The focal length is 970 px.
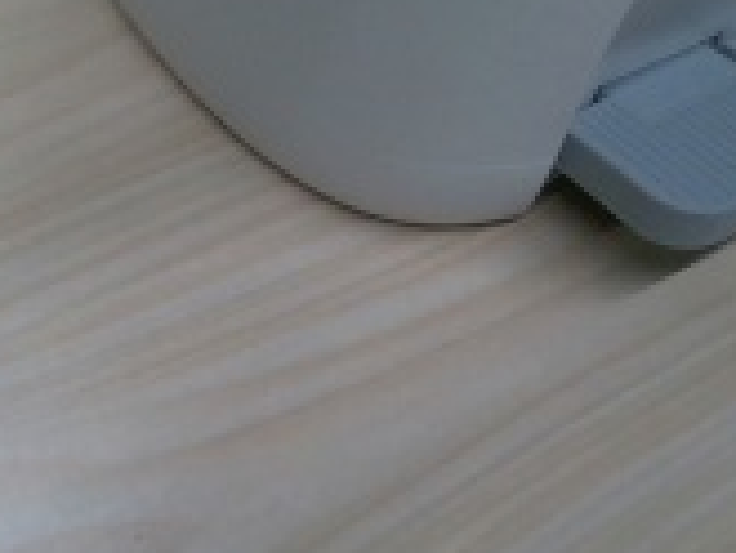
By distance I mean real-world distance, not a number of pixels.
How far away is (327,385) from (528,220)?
6.7cm

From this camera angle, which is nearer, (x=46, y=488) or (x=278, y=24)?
(x=46, y=488)

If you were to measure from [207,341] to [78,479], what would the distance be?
39 millimetres

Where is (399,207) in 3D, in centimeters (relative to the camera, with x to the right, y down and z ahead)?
(0.7, -1.5, 21.4)

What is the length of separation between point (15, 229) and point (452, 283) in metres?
0.095

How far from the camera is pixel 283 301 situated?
20.4 centimetres

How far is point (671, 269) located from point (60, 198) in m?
0.138

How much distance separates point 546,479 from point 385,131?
2.96 inches

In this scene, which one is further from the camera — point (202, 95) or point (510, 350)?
point (202, 95)

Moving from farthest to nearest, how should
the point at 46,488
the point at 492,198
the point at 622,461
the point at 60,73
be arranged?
the point at 60,73 → the point at 492,198 → the point at 622,461 → the point at 46,488

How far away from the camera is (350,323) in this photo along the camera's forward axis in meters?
0.203

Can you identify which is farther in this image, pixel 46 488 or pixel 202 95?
pixel 202 95

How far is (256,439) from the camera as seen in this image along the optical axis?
18.3 centimetres

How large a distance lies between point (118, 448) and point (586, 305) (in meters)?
0.105

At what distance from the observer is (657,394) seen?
20.2cm

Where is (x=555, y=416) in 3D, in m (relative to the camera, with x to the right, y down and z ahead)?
(0.037, 0.029, 0.195)

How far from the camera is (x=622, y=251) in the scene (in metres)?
0.226

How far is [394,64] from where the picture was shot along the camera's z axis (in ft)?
0.606

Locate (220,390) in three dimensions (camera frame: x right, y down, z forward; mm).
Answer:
(-29, 23, 189)

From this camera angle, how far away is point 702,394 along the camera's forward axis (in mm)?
204

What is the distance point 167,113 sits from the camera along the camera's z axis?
0.234 m

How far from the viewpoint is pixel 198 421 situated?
0.602 feet

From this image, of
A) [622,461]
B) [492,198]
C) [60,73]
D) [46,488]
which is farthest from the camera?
[60,73]
